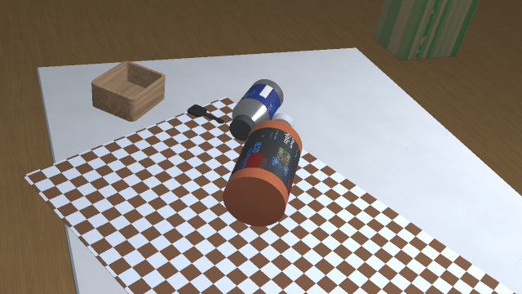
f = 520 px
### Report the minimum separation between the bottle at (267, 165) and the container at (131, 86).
5.9 inches.

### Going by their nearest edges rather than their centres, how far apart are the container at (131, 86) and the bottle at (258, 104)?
4.1 inches.

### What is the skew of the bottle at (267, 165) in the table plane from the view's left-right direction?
77 deg.

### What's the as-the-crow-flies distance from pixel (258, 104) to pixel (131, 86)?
7.5 inches.

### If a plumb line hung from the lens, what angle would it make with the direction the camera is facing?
54 deg.

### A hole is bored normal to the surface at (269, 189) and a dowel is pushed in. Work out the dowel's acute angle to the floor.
0 deg.

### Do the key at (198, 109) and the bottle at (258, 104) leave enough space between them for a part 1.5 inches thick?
No.

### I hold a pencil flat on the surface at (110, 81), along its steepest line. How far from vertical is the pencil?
0 deg.

